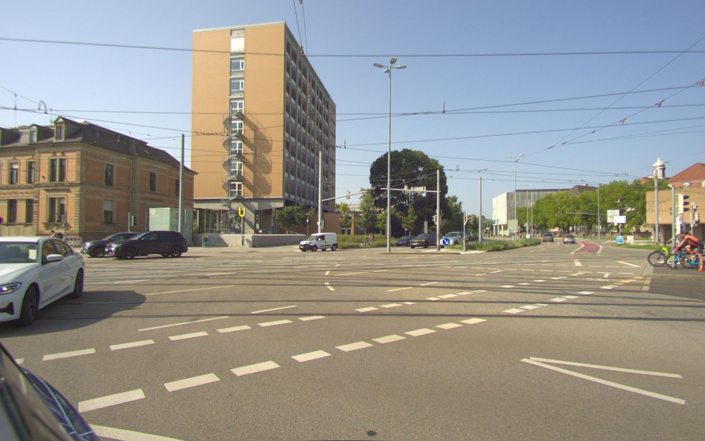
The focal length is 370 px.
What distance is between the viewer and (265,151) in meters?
65.0

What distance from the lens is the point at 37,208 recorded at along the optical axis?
39.8m

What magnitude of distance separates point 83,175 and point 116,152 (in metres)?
4.86

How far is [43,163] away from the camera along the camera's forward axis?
3993 centimetres

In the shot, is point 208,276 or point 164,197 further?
point 164,197

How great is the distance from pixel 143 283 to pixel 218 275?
3.13 m

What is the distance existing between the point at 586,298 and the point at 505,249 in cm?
3050

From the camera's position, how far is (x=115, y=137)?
46.9 metres

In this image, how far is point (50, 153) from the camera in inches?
1565

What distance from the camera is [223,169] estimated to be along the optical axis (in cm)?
6635

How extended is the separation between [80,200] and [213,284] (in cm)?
3640

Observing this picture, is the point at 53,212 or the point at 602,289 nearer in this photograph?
the point at 602,289

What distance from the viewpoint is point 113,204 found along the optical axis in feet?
142

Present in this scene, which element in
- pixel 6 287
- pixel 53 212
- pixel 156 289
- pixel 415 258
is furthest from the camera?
pixel 53 212

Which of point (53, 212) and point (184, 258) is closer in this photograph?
point (184, 258)

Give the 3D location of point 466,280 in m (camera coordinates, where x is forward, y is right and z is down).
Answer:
(12.95, 4.23, 2.11)

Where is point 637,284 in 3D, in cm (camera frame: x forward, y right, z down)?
(1199, 950, 207)

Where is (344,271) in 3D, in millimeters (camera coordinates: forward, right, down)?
(16377, -119, 2239)

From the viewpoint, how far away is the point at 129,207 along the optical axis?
45494 mm

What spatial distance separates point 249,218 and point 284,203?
6.76 m

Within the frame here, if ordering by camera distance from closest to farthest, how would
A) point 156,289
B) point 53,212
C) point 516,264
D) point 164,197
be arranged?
point 156,289
point 516,264
point 53,212
point 164,197

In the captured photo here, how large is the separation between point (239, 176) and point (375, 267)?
51.8m

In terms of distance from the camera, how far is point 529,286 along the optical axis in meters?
11.6
